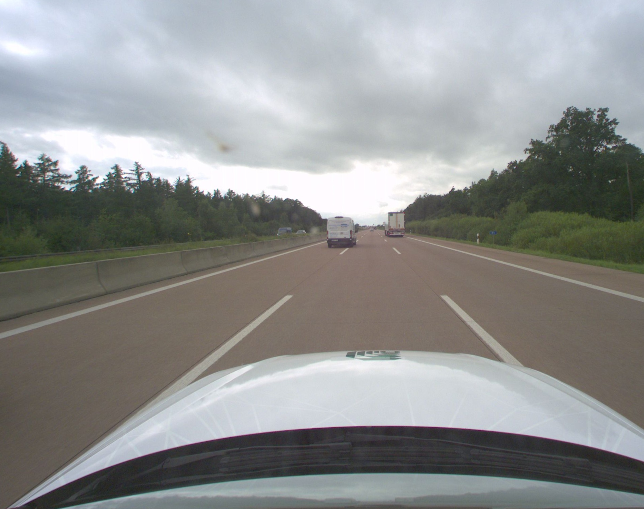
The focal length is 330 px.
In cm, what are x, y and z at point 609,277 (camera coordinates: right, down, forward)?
(809, 69, 835)

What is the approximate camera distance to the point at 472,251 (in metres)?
18.7

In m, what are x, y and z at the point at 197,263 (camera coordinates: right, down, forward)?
(-4.60, 0.27, 13.36)

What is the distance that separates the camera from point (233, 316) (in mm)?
6175

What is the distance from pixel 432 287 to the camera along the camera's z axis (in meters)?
8.11

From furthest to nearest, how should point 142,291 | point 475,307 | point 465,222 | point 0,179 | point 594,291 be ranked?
point 0,179 > point 465,222 > point 142,291 > point 594,291 > point 475,307

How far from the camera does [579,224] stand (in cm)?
2531

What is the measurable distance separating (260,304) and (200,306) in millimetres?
1168

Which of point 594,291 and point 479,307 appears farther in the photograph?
point 594,291

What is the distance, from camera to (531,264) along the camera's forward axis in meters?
11.9

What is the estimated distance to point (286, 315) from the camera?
604 centimetres

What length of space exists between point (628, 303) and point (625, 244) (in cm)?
1522

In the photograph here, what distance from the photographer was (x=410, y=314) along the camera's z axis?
5746 millimetres

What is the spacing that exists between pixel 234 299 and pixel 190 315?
1348 millimetres

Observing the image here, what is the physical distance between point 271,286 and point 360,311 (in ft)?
12.0

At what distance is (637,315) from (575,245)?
17792 millimetres

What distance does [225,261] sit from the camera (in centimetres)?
1548

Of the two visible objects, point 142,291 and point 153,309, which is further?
point 142,291

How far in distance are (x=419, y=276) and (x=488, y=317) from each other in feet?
15.4

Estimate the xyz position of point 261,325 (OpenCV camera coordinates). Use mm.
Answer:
(-928, 1105, 5643)

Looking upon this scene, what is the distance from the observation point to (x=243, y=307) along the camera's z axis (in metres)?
6.84

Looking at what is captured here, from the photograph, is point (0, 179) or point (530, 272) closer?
point (530, 272)

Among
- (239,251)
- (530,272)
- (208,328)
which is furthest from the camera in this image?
(239,251)
